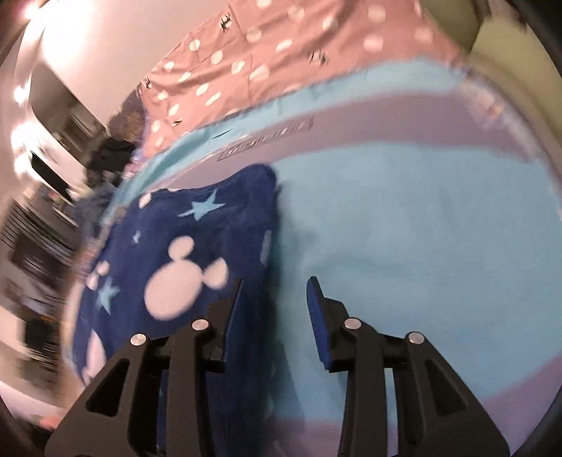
Q: Looking at this photo, would you say pixel (350, 356) is nearer to the camera than the blue garment seen at (183, 253)? Write 1 for yes and 0 for no.
A: 1
Q: How much is the distance from the bed seen at (403, 229) to the blue garment seen at (183, 253) (cm)? Reply in plain English.
A: Roughly 19.1 centimeters in a straight line.
Q: i need the depth for the bed seen at (403, 229)
[cm] Reply in plain English.
A: Maybe 15.0 centimeters.
Q: Which would the camera see as farther away: pixel (373, 167) or pixel (404, 359)? Reply in plain English.
A: Pixel (373, 167).
Q: Between pixel (369, 133) and pixel (298, 75), how far is it (cm)? Reply in plain English.
A: That's roughly 48.5 centimeters.
Q: Which sits in front relative to the camera, pixel (199, 80) or pixel (376, 117)? Reply in plain English.
A: Should be pixel (376, 117).
Q: Say which is more distant from the camera: pixel (298, 75) or pixel (369, 133). Reply in plain English.
A: Probably pixel (298, 75).
Q: Work out how far pixel (350, 356) is from pixel (404, 359). [cm] Reply in plain English.
A: Roughly 2.3 centimeters in a straight line.
